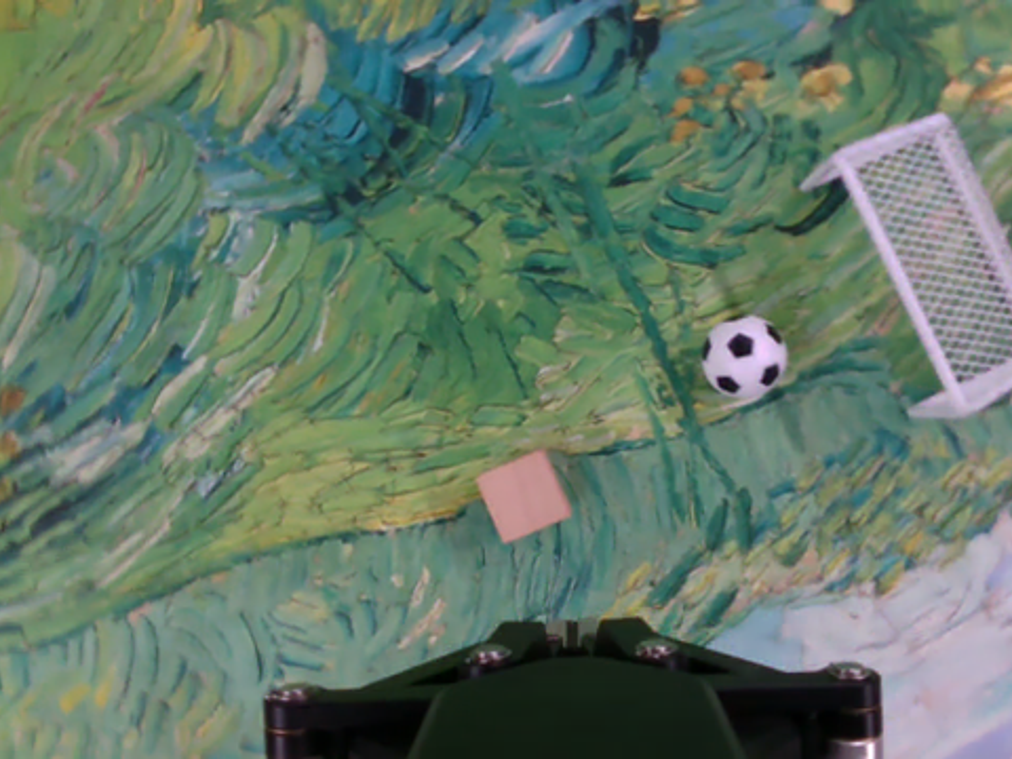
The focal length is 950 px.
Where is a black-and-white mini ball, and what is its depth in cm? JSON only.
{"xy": [743, 348], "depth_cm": 39.0}
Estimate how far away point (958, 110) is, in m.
0.427
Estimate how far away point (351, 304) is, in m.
0.423
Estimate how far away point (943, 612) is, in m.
0.423
